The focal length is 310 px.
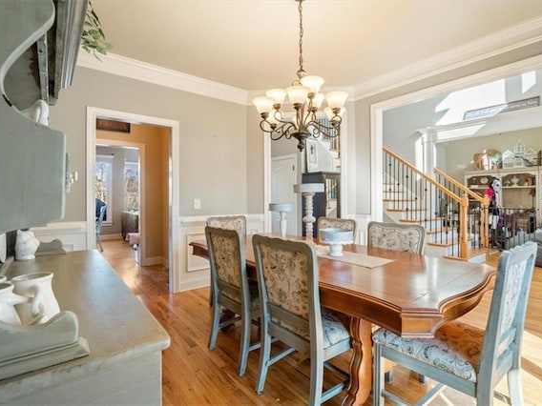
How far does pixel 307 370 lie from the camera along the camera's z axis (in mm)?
2067

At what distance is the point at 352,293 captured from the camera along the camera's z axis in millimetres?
1397

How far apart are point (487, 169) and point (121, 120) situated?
8377mm

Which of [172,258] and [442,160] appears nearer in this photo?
[172,258]

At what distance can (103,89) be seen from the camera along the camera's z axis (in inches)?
132

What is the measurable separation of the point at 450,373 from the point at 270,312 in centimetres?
94

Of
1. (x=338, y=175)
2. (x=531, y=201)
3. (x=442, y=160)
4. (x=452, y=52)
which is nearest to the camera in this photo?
(x=452, y=52)

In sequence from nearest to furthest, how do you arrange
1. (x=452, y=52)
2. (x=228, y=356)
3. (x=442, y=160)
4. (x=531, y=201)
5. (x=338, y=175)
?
1. (x=228, y=356)
2. (x=452, y=52)
3. (x=338, y=175)
4. (x=531, y=201)
5. (x=442, y=160)

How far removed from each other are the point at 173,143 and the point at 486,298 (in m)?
4.13

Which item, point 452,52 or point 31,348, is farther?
point 452,52

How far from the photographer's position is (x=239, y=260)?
2018mm

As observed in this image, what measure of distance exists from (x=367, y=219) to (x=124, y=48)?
11.3ft

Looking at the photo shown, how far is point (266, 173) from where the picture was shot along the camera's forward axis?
436cm

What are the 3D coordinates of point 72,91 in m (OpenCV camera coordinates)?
(-2.02, -1.14, 3.17)

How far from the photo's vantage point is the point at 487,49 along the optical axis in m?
2.93

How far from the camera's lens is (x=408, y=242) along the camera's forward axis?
2.42 meters

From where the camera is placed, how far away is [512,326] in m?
1.46

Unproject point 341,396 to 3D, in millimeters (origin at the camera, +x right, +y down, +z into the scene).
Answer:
(412, 1136, 1776)

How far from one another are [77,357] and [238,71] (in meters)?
3.58

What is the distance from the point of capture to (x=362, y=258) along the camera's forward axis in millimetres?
2059

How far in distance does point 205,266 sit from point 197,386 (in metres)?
2.23

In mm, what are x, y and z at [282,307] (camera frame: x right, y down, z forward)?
(69, 588, 1717)

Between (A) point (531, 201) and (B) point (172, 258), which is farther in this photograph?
(A) point (531, 201)
